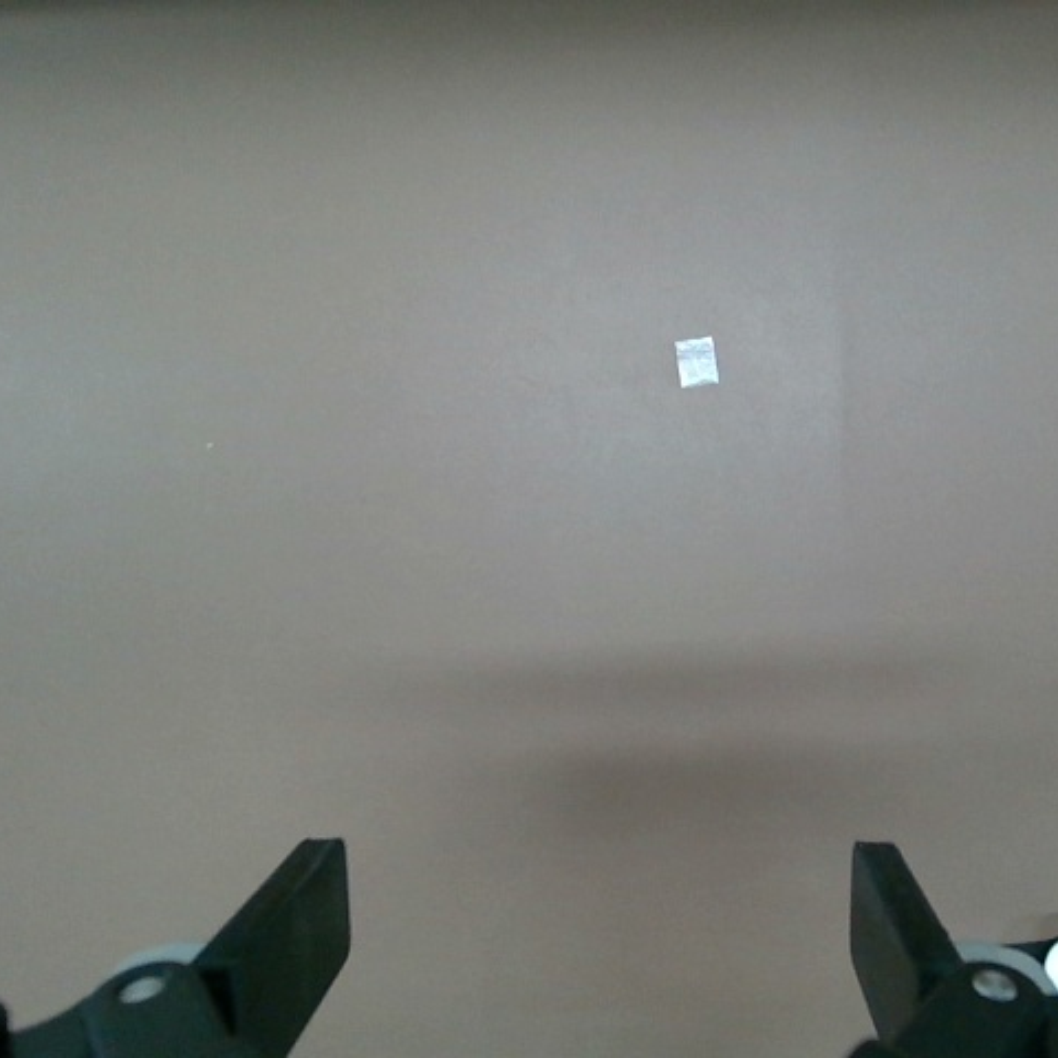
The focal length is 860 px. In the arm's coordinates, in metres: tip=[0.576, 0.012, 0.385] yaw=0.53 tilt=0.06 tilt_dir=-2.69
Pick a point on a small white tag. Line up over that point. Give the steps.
Small white tag: pixel (695, 351)
Where the gripper would land: (674, 583)
Error right in the picture ≈ 0.016 m
Error up in the picture ≈ 0.148 m
Picture right, in the arm's axes = (cos(yaw), sin(yaw)) = (cos(0.53), sin(0.53)) = (0.863, 0.506)
Picture up, in the arm's axes = (-sin(yaw), cos(yaw)) = (-0.506, 0.863)
Move = error right × picture right + error up × picture up = 0.016 × (0.863, 0.506) + 0.148 × (-0.506, 0.863) = (-0.061, 0.136) m
New position = tip + move = (0.576, 0.012) + (-0.061, 0.136) = (0.515, 0.148) m
Distance to move = √((-0.061)² + 0.136²) = 0.149 m
Already lined up (within 0.02 m)? 0.149 ≥ 0.02, so no
